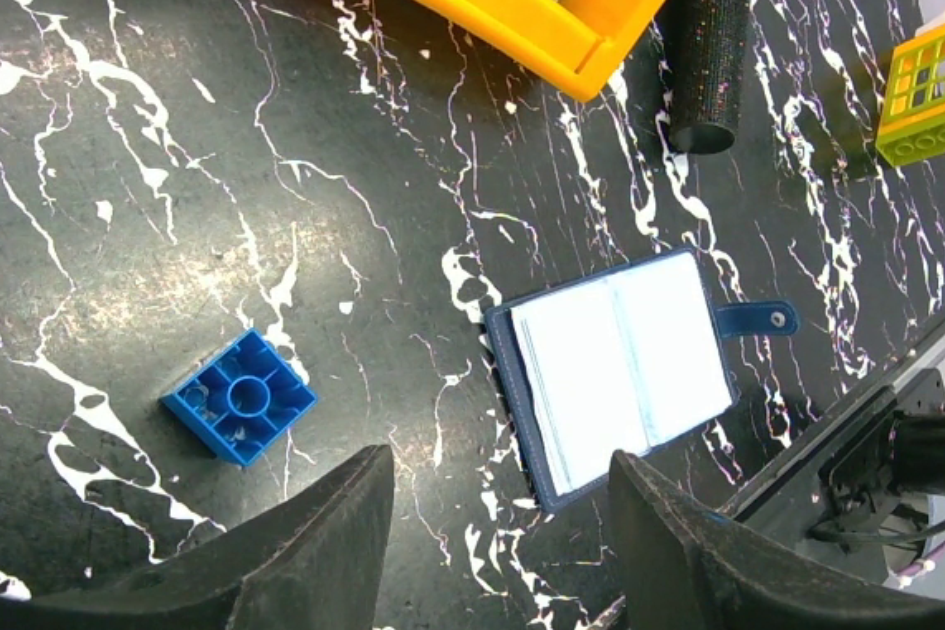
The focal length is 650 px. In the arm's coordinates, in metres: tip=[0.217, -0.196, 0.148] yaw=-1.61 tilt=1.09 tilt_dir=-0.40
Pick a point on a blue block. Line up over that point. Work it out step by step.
Blue block: pixel (245, 396)
Spot straight below the gripper: (308, 457)
Error right in the image ~ -0.034 m
Error up in the image ~ 0.020 m
Image right, in the arm's axes = (cos(yaw), sin(yaw)) = (cos(-1.61), sin(-1.61)) = (-0.039, -0.999)
Image up, in the arm's axes = (-sin(yaw), cos(yaw)) = (0.999, -0.039)
Move = error right * image right + error up * image up = -0.034 * (-0.039, -0.999) + 0.020 * (0.999, -0.039) = (0.021, 0.033) m
New position = tip + move = (0.217, -0.196) + (0.021, 0.033) = (0.238, -0.163) m
Length of the move = sqrt(0.021**2 + 0.033**2) = 0.039 m
Lined up already (within 0.02 m)? 0.039 >= 0.02, so no
